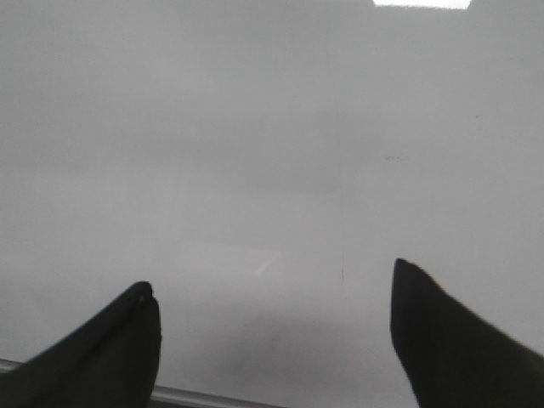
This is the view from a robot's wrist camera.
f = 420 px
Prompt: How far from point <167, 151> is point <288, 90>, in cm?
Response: about 9.6 cm

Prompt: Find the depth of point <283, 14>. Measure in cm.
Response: about 25.0 cm

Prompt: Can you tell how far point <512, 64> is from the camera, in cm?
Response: about 24.3 cm

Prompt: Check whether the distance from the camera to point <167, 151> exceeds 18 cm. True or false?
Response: true

